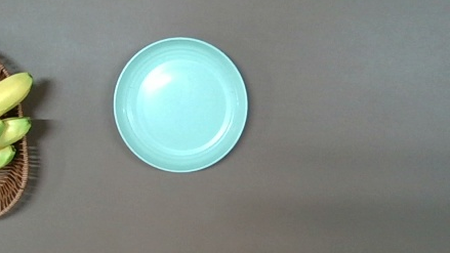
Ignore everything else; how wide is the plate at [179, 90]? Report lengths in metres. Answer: My estimate is 0.198 metres.
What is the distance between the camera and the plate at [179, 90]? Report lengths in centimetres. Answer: It's 60.6 centimetres away.
